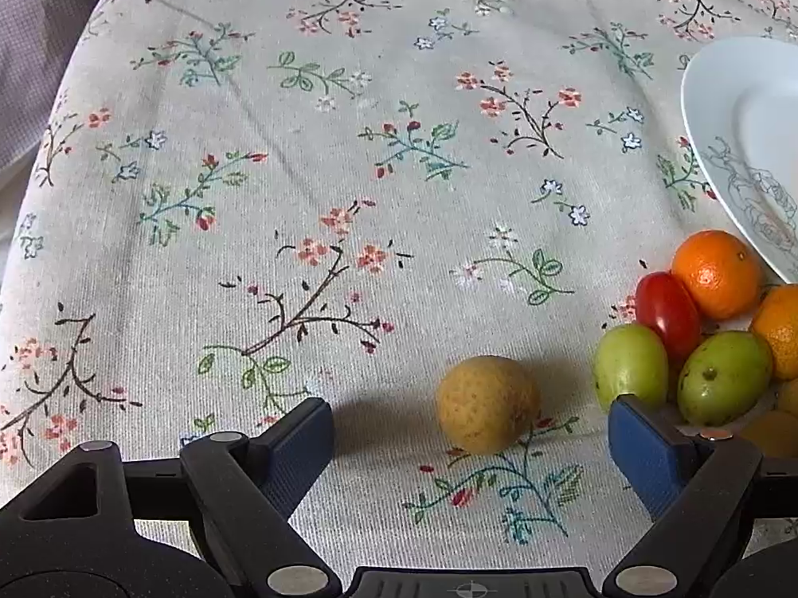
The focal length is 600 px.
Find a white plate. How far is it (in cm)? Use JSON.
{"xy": [757, 100], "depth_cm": 27.8}
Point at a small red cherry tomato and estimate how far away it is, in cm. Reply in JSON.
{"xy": [664, 305], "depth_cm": 18.7}
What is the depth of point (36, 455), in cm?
13.5
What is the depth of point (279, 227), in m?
0.198
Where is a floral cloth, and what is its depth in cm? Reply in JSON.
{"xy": [337, 165], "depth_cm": 21.6}
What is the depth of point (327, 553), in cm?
14.3
